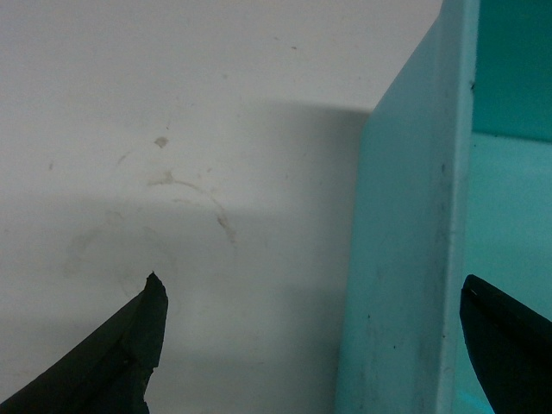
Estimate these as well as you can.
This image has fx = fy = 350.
what's the real distance the surface at [57, 391] to the surface at [39, 172]
Roughly is fine. Spell it out.
Answer:
One hundred twenty-five millimetres
What distance is the surface at [265, 91] from the camera at? Roughly is fine. Spell it out.
Answer:
One hundred sixty-seven millimetres
What is the depth value of the surface at [57, 391]? Roughly is fine. Spell it out.
Answer:
Sixty-two millimetres
is the camera less than 400 millimetres away from the surface at [99, 36]
Answer:
Yes
